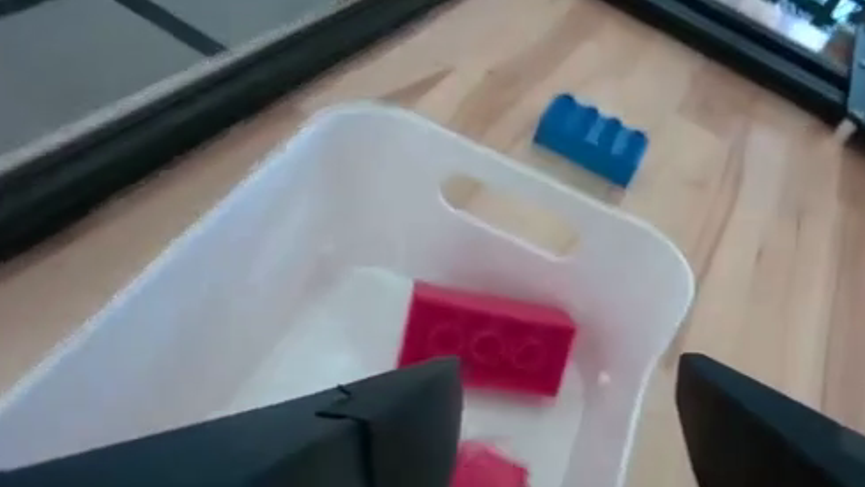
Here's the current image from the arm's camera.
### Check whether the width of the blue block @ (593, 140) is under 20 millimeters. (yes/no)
No.

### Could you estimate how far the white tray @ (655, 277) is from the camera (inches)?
8.1 inches.

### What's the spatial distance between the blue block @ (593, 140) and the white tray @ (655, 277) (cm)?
16.1 centimeters.

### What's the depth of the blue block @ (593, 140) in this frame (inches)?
13.5 inches.

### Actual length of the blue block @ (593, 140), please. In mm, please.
66 millimeters.

